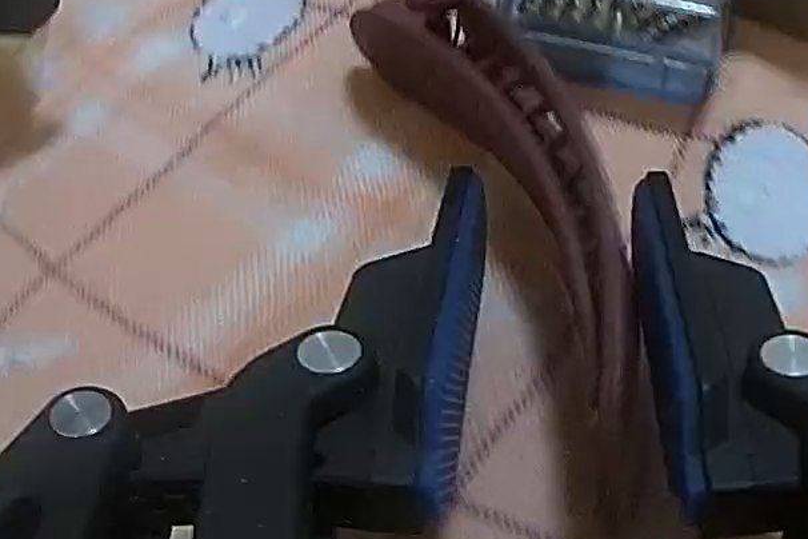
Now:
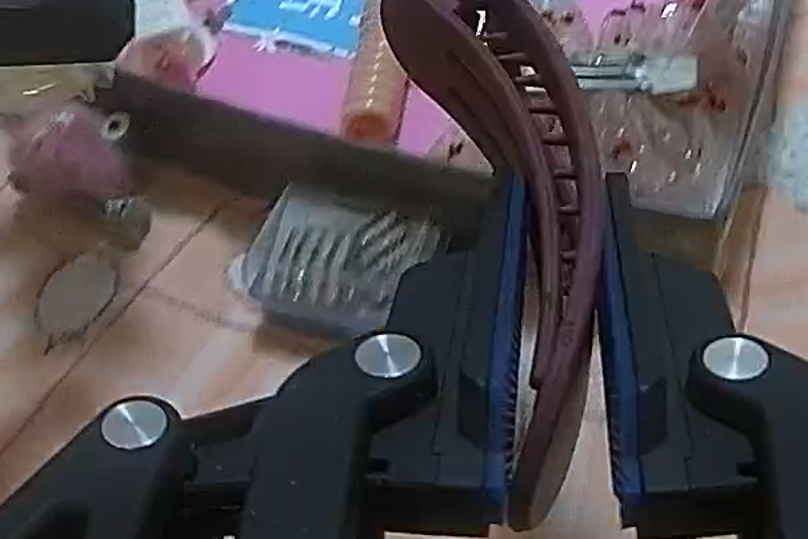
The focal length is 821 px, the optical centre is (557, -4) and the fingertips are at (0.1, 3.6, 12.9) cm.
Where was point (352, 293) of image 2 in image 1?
[631, 16]
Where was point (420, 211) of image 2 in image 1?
out of view
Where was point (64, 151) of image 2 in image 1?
out of view
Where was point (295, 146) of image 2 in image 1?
out of view
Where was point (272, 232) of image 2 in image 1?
out of view
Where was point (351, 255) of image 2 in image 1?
out of view
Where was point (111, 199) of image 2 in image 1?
out of view
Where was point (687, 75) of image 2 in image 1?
out of view
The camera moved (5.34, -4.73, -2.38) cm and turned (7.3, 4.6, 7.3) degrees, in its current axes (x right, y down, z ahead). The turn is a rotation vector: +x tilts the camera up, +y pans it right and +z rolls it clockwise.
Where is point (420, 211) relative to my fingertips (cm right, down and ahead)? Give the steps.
In image 1: out of view, so can't triangulate
Estimated depth ≈ 19.4 cm
Right of the camera ≈ -3.4 cm
Down from the camera ≈ 5.3 cm
Offset = (right, down, depth) - fingertips = (-3.4, 5.3, 19.4) - (0.1, 3.6, 12.9) = (-3.5, 1.7, 6.5) cm
Between the fingers? no
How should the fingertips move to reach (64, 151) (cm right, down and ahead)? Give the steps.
In image 1: out of view, so can't triangulate
Estimated depth ≈ 20.0 cm
Right of the camera ≈ -14.0 cm
Down from the camera ≈ 4.4 cm
Offset = (right, down, depth) - fingertips = (-14.0, 4.4, 20.0) - (0.1, 3.6, 12.9) = (-14.1, 0.8, 7.1) cm
Between the fingers? no
